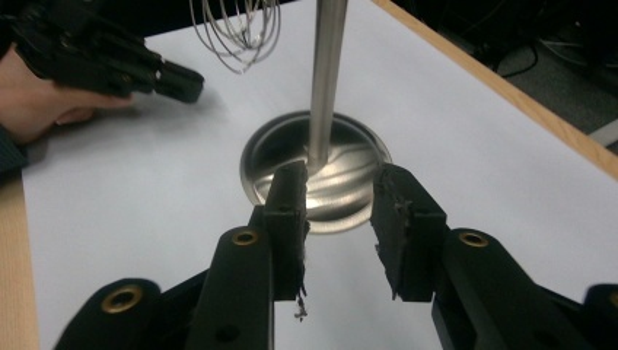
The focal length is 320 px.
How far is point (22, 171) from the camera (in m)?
0.295
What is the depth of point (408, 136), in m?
0.338
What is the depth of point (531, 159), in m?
0.326
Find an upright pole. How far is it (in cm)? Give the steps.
Pixel: (325, 80)
Opposite edges: (312, 85), (335, 88)
Apparent size = sqrt((335 - 312)^2 + (88 - 85)^2) = 23 px
Physical size ≈ 1.7 cm
Distance = focal length * physical size / apparent size = 320 * 1.7 / 23 = 23.7 cm
